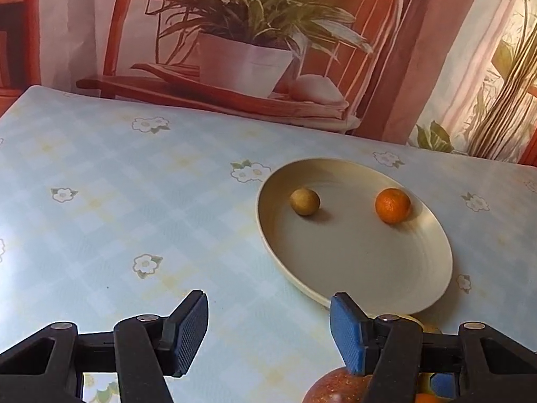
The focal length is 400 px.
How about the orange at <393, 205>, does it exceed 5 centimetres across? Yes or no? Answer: No.
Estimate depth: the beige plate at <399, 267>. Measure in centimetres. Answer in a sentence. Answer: The z-distance from the camera to the beige plate at <399, 267> is 36.2 centimetres.
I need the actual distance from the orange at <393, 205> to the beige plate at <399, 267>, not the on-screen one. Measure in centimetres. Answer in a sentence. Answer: The direct distance between the orange at <393, 205> and the beige plate at <399, 267> works out to 6.5 centimetres.
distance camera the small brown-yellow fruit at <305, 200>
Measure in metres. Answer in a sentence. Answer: Along the camera's viewing axis, the small brown-yellow fruit at <305, 200> is 0.369 metres out.
